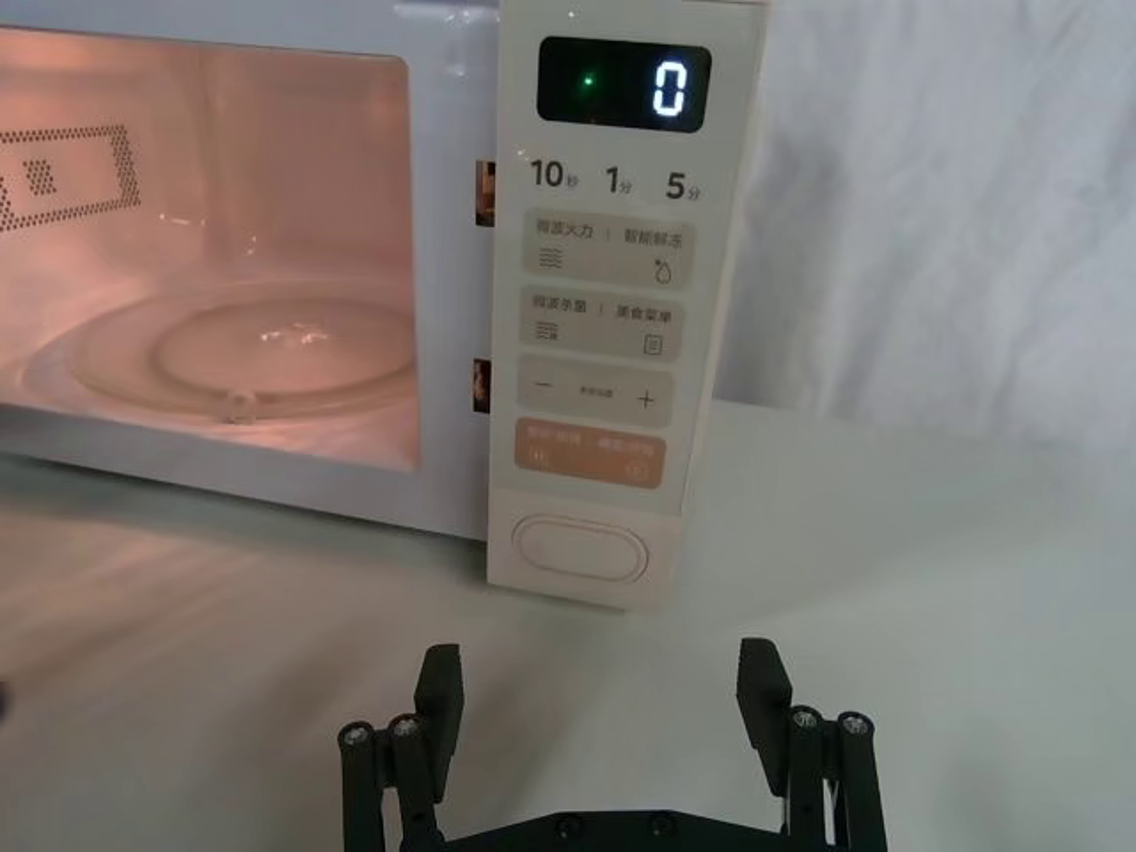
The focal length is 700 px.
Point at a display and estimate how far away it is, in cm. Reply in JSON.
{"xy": [623, 84], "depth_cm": 21.3}
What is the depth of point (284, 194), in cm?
57.0
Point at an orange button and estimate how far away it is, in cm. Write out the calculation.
Pixel: (590, 455)
Edges: (516, 442), (665, 464)
Size in pixels = √((665 - 516)² + (464 - 442)²) = 151 px
Real size ≈ 5.9 cm
Depth = focal length × real size / size in pixels = 700 × 5.9 / 151 = 27.4 cm
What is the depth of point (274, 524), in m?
0.358
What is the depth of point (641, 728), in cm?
26.7
